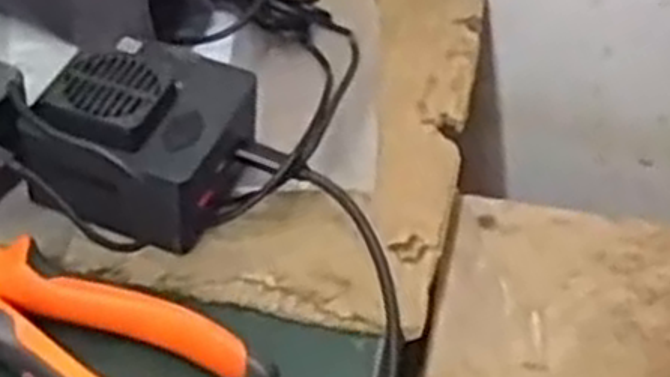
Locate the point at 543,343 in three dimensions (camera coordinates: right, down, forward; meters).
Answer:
(0.083, 0.062, 0.468)

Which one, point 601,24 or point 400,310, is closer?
point 400,310

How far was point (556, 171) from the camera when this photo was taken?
679 mm

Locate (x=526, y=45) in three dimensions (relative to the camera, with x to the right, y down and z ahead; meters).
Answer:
(0.104, -0.078, 0.625)

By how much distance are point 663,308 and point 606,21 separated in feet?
0.596

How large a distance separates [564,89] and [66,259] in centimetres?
31.6

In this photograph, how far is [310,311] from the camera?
43.8 cm

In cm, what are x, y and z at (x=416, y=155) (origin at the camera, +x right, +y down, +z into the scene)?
(3.6, -1.5, 50.0)

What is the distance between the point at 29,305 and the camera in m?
0.412

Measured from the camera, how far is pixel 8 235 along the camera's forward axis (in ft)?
1.465

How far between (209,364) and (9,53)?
20.7 cm

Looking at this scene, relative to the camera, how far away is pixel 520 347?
466 mm

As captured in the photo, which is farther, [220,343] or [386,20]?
[386,20]

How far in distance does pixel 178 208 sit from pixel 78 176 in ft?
0.137

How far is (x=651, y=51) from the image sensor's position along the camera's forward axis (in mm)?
612

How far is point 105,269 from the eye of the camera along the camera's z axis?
0.447 meters

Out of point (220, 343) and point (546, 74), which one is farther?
point (546, 74)

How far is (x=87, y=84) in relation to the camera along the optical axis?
1.422ft

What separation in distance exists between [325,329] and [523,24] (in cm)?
25.3

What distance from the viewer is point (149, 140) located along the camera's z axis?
435 millimetres

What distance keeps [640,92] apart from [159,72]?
11.89 inches

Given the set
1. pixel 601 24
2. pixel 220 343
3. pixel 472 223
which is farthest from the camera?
pixel 601 24

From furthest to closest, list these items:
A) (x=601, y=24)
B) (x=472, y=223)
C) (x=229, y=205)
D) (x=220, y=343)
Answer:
(x=601, y=24) > (x=472, y=223) > (x=229, y=205) > (x=220, y=343)
